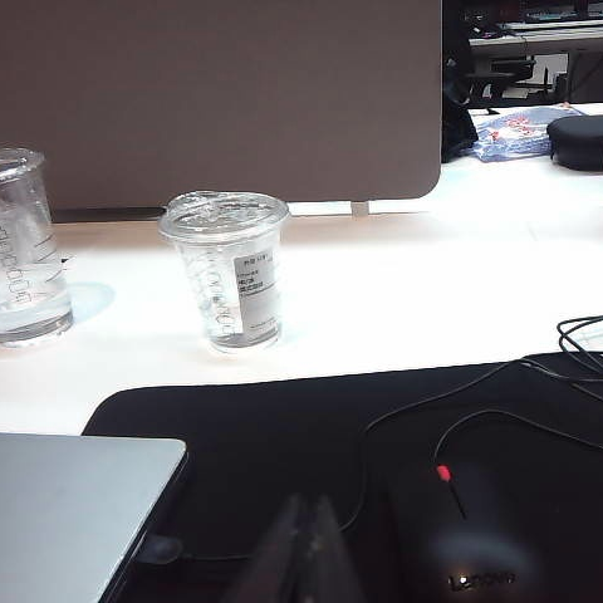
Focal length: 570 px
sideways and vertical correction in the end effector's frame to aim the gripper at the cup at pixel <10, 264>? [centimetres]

The sideways and vertical offset from the gripper's axis to the cup at pixel <10, 264> is 27.2 centimetres left and 12.7 centimetres down.

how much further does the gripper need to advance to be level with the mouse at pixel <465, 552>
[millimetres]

88 millimetres from the fingertips.

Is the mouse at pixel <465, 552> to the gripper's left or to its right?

From what I can see, right.

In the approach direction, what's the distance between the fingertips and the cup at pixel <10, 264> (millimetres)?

Around 325 millimetres forward.

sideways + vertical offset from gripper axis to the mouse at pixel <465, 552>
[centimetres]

The gripper should go 4.9 centimetres right and 13.4 centimetres down.

